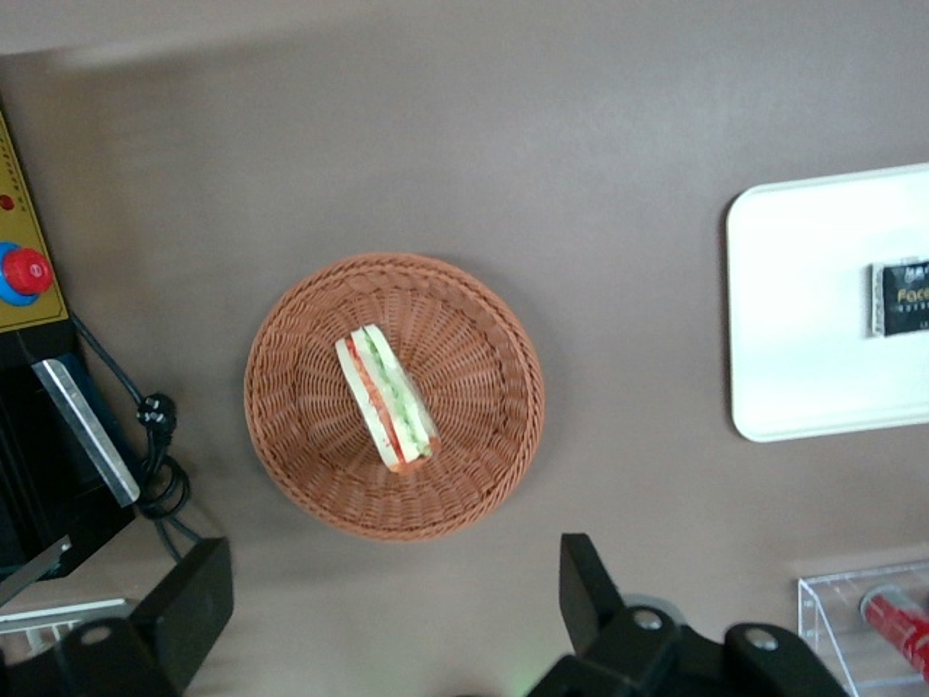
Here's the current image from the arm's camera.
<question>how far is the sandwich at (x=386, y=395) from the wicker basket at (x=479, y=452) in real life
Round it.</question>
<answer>approx. 0.14 m</answer>
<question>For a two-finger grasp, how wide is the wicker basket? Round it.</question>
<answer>approx. 0.29 m</answer>
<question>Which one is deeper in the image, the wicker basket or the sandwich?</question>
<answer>the wicker basket</answer>
